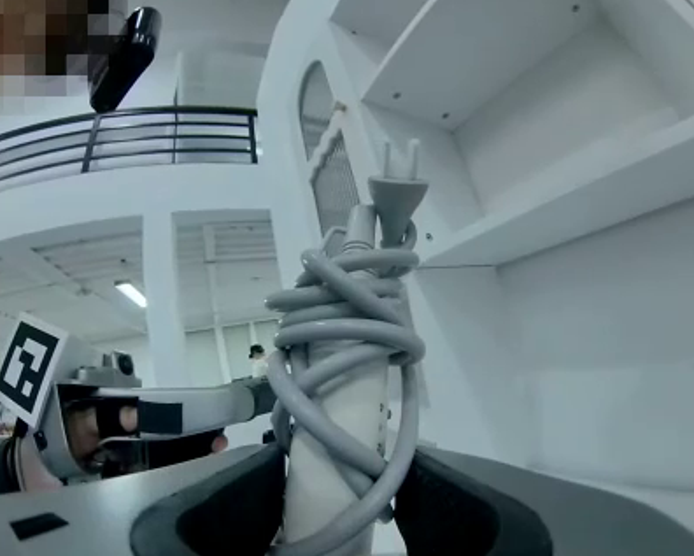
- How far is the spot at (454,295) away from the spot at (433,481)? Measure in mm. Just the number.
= 367
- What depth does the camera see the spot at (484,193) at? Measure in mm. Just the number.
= 501
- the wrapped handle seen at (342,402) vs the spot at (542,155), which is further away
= spot at (542,155)
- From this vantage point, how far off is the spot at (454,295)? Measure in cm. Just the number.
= 39.8
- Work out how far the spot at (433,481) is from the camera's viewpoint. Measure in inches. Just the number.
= 2.4
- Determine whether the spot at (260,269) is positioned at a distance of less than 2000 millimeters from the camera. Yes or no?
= no
